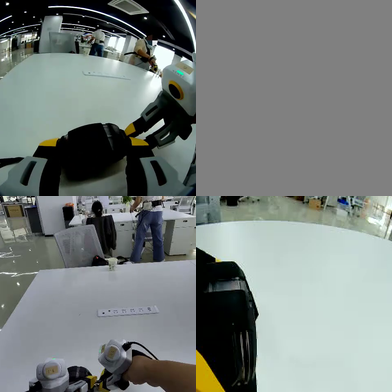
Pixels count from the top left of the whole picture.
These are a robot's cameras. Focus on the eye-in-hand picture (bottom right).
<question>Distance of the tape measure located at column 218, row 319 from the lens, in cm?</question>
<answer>9.1</answer>
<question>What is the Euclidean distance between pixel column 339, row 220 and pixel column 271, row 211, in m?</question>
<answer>1.485</answer>
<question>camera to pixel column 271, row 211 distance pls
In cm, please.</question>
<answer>346.0</answer>
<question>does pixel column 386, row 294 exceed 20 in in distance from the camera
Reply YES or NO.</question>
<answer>NO</answer>
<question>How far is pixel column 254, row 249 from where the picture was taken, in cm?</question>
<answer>32.3</answer>
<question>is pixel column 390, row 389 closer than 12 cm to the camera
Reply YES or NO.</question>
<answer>NO</answer>
